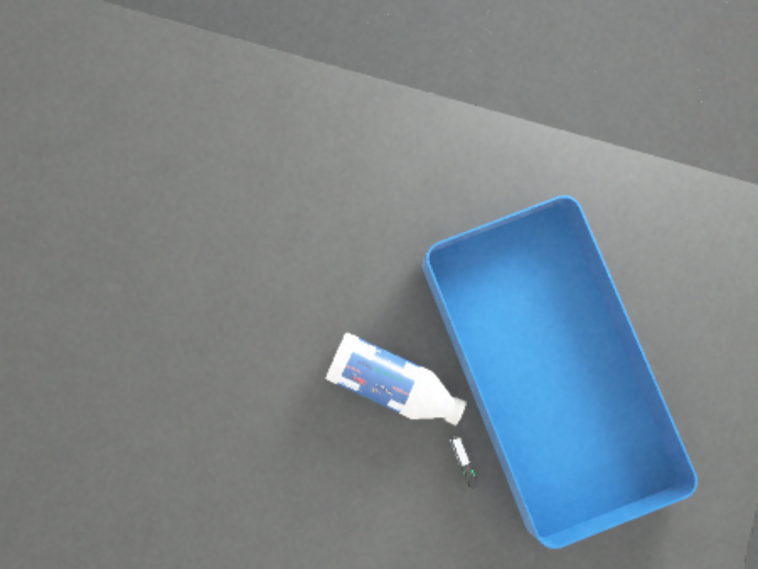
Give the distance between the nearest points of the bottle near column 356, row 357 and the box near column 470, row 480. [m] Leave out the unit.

0.016

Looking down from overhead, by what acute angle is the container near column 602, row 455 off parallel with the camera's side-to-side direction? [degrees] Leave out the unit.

69

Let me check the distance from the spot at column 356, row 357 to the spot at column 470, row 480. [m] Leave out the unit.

0.199

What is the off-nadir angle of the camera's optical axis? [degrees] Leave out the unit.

6

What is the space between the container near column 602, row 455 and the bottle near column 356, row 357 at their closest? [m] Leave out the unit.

0.015

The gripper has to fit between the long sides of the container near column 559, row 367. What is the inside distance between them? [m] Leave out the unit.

0.190

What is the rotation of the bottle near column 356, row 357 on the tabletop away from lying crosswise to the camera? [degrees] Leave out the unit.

24

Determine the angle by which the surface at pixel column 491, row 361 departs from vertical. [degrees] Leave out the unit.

90

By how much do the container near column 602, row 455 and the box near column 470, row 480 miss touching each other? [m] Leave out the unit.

0.037

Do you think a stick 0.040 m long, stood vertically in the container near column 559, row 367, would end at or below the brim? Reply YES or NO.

YES

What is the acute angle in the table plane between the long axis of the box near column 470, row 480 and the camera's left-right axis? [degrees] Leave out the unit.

69

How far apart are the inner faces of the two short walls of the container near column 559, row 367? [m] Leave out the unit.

0.368

